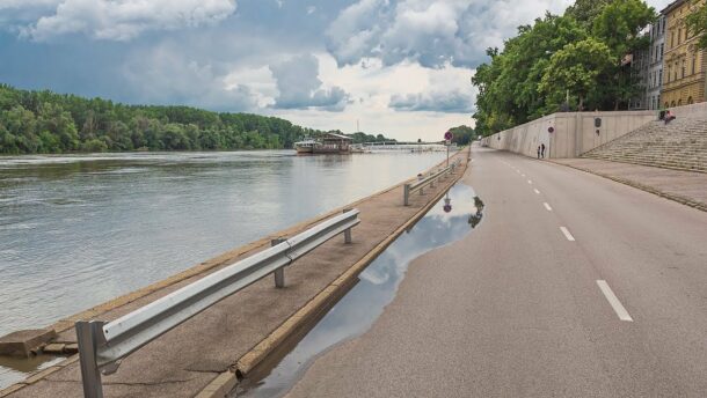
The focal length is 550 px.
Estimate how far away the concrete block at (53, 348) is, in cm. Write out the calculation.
Opposite edges: (42, 348), (63, 348)
Real size: about 20.6 cm
Apparent size = 63 - 42 = 21 px
Distance = focal length * real size / apparent size = 550 * 20.6 / 21 = 539.5 cm
